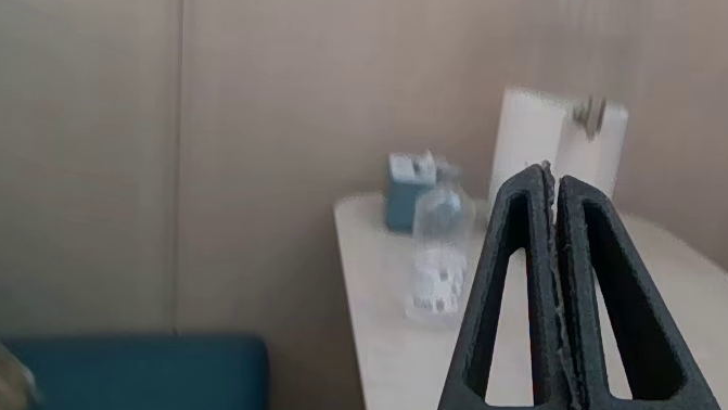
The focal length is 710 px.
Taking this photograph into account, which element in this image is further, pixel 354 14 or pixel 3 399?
pixel 354 14

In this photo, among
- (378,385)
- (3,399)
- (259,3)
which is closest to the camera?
(378,385)

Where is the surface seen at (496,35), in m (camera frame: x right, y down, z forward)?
(0.251, -0.319, 1.321)

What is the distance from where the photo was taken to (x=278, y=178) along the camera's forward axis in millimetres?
1355

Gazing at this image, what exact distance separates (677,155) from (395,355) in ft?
3.23

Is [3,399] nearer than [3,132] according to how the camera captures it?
Yes

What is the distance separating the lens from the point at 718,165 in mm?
1503

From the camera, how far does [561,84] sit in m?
1.19

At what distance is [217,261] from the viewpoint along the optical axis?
1.40 meters

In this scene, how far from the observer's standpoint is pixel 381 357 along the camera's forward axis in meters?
0.78

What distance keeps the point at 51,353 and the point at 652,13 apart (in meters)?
1.27

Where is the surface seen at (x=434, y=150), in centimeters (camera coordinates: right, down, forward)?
(14.2, -10.6, 138.6)

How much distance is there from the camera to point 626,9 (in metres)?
1.22

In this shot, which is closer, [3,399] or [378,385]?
[378,385]

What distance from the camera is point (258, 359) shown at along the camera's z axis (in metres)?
1.36

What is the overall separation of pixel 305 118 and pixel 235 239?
26.5 cm

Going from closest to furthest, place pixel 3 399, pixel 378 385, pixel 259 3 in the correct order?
1. pixel 378 385
2. pixel 3 399
3. pixel 259 3

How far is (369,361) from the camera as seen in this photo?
2.519 feet

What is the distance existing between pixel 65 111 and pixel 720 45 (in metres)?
1.24

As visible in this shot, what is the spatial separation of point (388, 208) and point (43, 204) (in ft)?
1.95

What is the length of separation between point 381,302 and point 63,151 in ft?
2.19

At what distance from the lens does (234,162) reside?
1333mm

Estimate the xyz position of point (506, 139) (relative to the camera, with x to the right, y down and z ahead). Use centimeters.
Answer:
(23.8, -10.9, 116.1)
